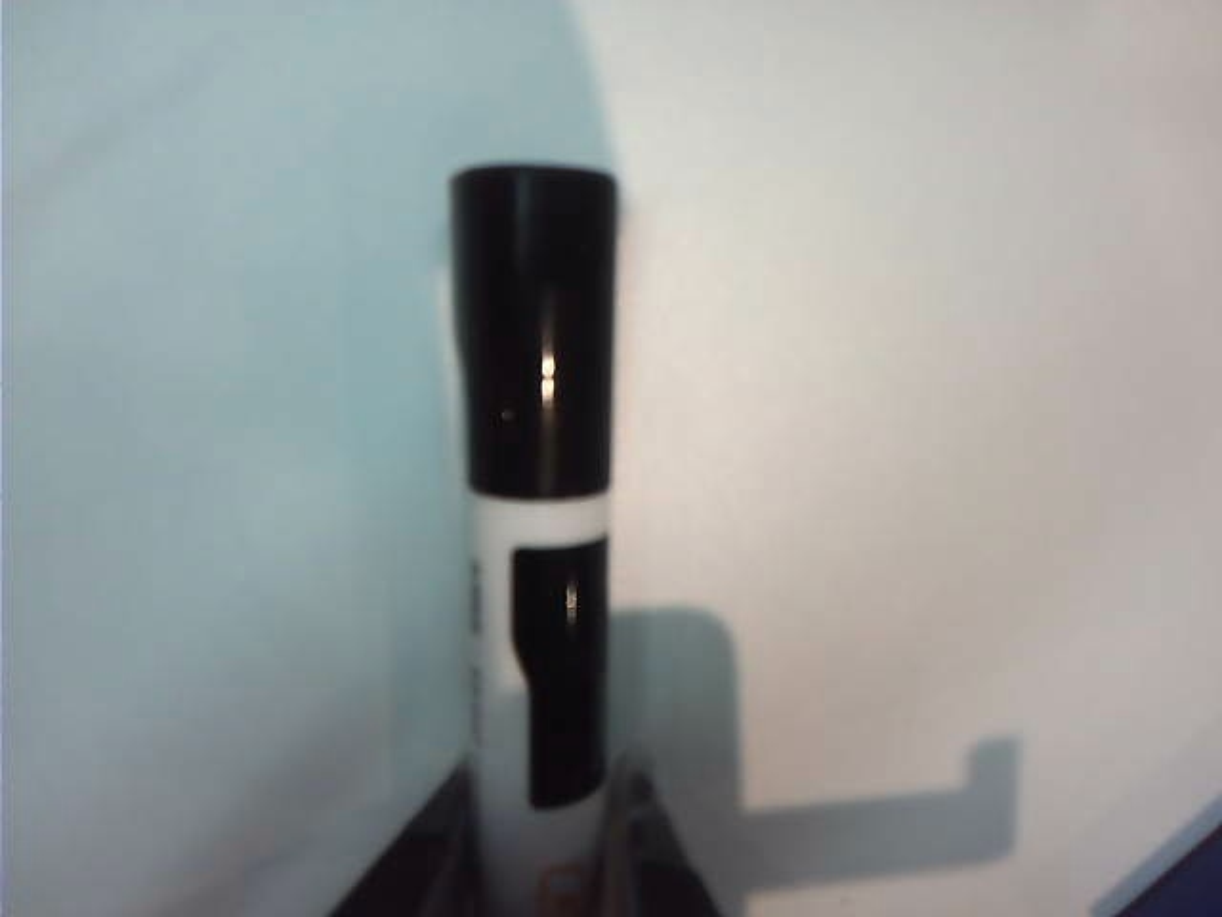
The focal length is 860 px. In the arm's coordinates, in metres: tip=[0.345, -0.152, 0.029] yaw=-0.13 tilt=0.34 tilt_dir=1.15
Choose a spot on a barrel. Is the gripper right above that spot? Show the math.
Barrel: pixel (537, 574)
Spot straight below the gripper: (542, 808)
Error right in the image ≈ -0.001 m
Error up in the image ≈ 0.029 m
Image right, in the arm's axes = (cos(yaw), sin(yaw)) = (cos(-0.13), sin(-0.13)) = (0.992, -0.130)
Image up, in the arm's axes = (-sin(yaw), cos(yaw)) = (0.130, 0.992)
Move = error right · image right + error up · image up = -0.001 · (0.992, -0.130) + 0.029 · (0.130, 0.992) = (0.003, 0.029) m
Goal = tip + move = (0.345, -0.152) + (0.003, 0.029) = (0.348, -0.123) m
Length of the move = √(0.003² + 0.029²) = 0.029 m
Lined up (within 0.02 m)? 0.029 ≥ 0.02, so no
